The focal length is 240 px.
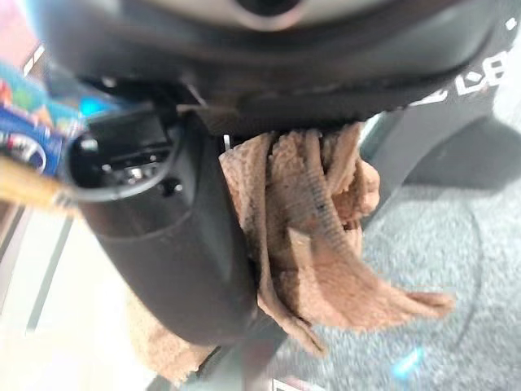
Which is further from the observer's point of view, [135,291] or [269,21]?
[135,291]

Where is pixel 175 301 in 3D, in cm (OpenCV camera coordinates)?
(-2.4, 2.9, 7.3)

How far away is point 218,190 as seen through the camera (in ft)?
0.22

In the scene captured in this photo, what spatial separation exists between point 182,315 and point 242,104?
0.208 feet

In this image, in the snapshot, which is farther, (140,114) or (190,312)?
(190,312)

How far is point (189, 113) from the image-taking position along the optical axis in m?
0.06

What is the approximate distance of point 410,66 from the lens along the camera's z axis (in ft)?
0.17

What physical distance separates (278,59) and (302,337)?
8.1 centimetres

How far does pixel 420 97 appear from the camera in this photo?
64 mm

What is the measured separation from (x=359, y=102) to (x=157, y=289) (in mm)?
75

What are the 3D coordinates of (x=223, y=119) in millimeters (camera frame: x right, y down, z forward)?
(-10, -24, 70)

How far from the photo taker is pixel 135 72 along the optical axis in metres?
0.05

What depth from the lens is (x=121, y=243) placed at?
0.06 metres

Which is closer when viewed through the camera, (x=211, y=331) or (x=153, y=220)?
(x=153, y=220)

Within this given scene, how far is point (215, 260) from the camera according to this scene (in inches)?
2.71

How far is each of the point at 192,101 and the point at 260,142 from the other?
0.02 metres

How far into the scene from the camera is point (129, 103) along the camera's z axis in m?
0.05
